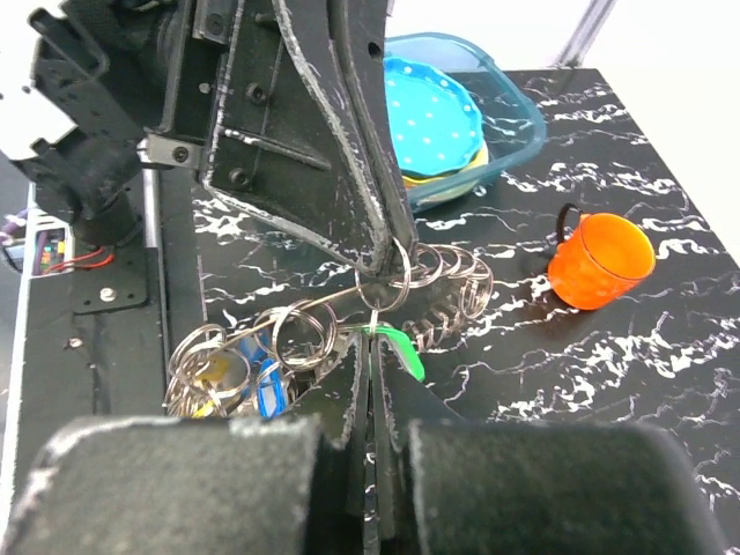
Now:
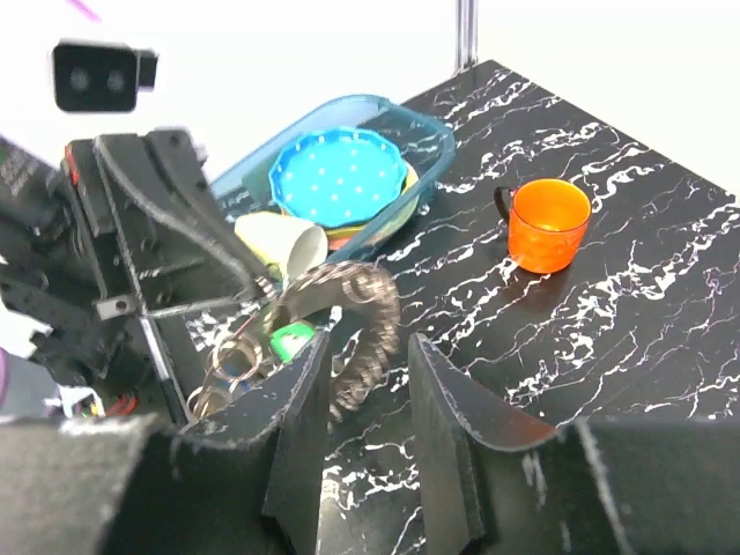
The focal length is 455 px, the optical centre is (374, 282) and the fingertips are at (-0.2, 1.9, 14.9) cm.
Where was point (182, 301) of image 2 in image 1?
[262, 197]
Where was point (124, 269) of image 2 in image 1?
[209, 107]
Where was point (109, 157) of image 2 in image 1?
out of view
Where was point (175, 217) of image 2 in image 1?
[320, 79]
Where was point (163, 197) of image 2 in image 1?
[320, 37]
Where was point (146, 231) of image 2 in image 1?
[265, 72]
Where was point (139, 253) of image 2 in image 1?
[240, 98]
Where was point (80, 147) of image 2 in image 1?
out of view
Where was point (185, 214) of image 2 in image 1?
[337, 82]
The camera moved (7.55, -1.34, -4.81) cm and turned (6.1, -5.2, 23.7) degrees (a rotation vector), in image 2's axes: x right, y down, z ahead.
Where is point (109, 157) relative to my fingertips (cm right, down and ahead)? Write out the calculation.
Match in image 1: out of view, so can't triangulate
Estimated depth: about 22.6 cm
Right of the camera: about -13.4 cm
Down from the camera: about -6.3 cm
Offset = (right, down, depth) - fingertips = (-13.4, -6.3, 22.6) - (-0.2, 1.9, 14.9) = (-13.2, -8.2, 7.7) cm
Would closing now pinch that exact spot? no
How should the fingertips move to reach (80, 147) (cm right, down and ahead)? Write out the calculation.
Match in image 1: out of view, so can't triangulate
Estimated depth: about 23.0 cm
Right of the camera: about -15.1 cm
Down from the camera: about -6.9 cm
Offset = (right, down, depth) - fingertips = (-15.1, -6.9, 23.0) - (-0.2, 1.9, 14.9) = (-14.9, -8.8, 8.1) cm
Would closing now pinch that exact spot? no
